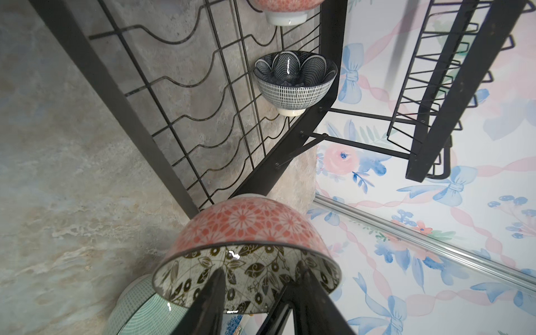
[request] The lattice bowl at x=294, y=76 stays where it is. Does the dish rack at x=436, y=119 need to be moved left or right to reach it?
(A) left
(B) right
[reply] A
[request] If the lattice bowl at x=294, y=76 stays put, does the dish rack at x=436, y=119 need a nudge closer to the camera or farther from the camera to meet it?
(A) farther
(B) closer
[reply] A
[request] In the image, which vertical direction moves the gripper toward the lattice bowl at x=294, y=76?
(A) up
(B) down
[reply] A
